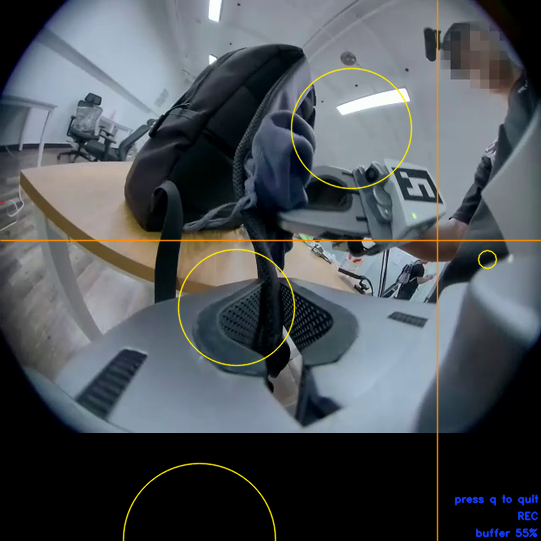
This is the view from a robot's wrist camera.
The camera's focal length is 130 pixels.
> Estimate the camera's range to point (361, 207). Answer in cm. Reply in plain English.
It's about 12.7 cm away.
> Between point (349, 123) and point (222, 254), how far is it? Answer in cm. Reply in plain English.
About 409.9 cm, straight-line.
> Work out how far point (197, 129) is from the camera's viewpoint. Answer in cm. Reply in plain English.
It's roughly 13.5 cm from the lens.
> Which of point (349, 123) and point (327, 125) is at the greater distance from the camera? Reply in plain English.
It would be point (327, 125).
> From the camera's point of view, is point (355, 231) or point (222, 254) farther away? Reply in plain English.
Point (222, 254) is the more distant one.
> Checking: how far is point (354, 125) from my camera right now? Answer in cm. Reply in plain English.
Depth: 260.4 cm.
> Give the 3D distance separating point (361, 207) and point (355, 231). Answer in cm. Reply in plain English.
~3.3 cm
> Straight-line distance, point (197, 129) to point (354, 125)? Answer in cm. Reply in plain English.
Around 406.9 cm, point to point.
